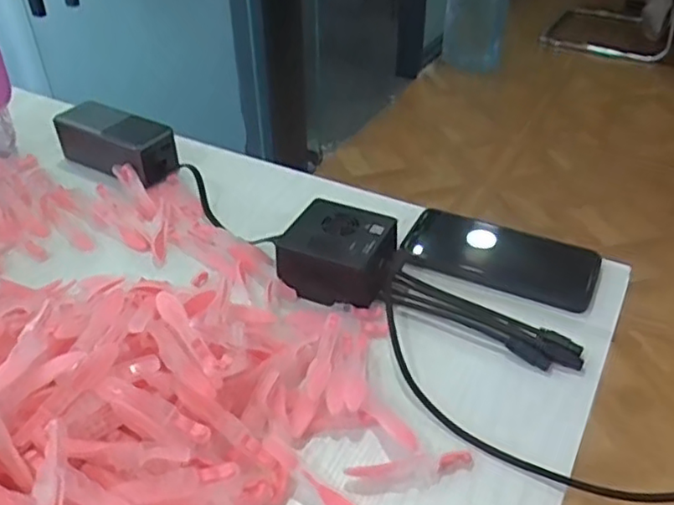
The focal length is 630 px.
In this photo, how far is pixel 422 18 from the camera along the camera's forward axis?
224.0cm

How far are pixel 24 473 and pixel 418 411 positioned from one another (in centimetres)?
23.6

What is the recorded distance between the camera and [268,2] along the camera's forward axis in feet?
4.947

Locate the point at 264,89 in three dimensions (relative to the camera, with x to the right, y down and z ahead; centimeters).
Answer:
(-18.9, -42.8, 164.6)

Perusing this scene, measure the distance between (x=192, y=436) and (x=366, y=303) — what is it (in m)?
0.176

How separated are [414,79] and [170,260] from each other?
237.0cm

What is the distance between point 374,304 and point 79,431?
0.236 m

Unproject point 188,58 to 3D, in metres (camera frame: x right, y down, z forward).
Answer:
(-0.426, -0.558, 1.801)

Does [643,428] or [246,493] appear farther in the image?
[643,428]

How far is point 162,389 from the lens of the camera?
0.401 m

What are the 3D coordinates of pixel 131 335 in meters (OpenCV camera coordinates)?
(-0.132, 0.054, 0.404)

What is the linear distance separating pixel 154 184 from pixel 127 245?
99 mm

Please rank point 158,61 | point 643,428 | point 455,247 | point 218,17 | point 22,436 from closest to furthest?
1. point 22,436
2. point 455,247
3. point 643,428
4. point 218,17
5. point 158,61

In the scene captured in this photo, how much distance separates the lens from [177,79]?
1885 millimetres

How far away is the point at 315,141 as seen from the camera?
2234mm

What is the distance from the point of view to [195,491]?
33.9 cm

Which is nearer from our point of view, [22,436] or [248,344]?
[22,436]

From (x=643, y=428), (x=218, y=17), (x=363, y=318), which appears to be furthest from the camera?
(x=218, y=17)

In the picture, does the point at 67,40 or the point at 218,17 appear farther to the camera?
the point at 67,40

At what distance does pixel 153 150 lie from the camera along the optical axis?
0.641m

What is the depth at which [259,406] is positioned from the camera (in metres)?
0.404

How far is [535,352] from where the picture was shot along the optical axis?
448mm

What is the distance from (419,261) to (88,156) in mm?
374
